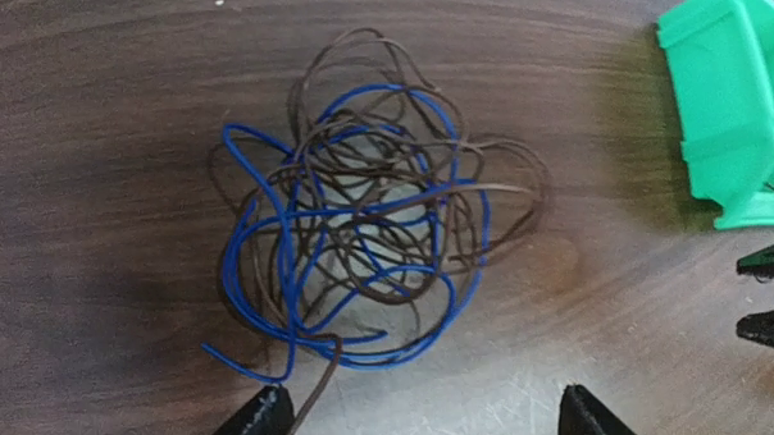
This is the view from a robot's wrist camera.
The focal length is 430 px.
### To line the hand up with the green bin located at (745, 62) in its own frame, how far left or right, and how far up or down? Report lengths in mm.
right: 206 mm; up: 71 mm

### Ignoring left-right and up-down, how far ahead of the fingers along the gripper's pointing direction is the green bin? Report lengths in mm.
169 mm

